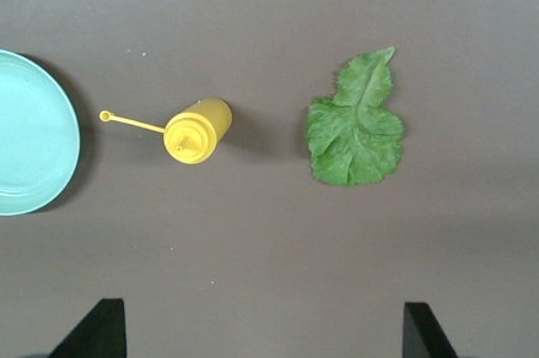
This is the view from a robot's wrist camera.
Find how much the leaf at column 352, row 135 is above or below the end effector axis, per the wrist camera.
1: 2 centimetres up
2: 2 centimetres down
1
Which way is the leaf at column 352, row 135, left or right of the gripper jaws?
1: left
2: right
2
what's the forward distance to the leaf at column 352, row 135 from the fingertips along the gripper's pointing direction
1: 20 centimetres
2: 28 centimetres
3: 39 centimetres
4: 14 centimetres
3
